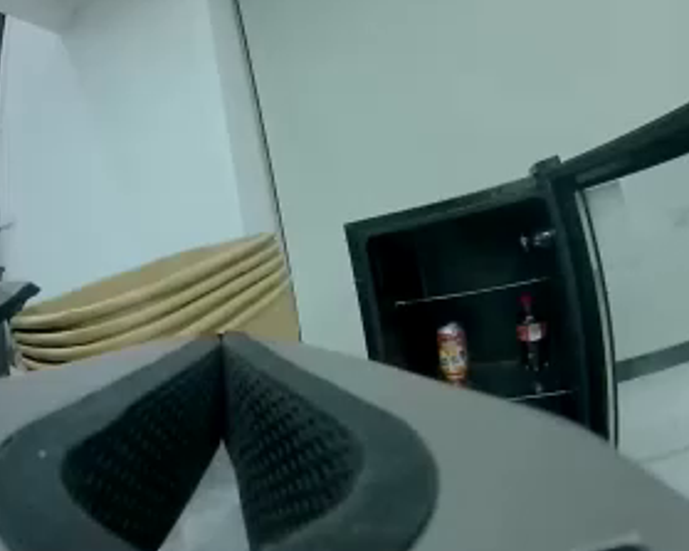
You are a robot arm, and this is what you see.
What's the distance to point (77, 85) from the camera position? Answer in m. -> Somewhere near 1.592 m.
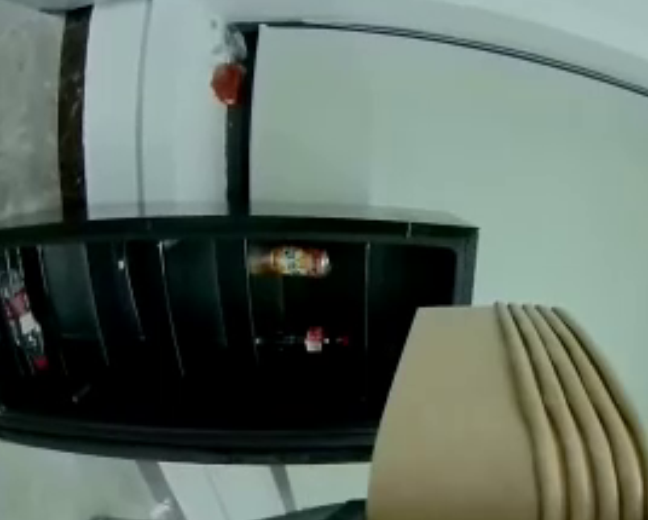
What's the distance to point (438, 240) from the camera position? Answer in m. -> Somewhere near 0.564 m.
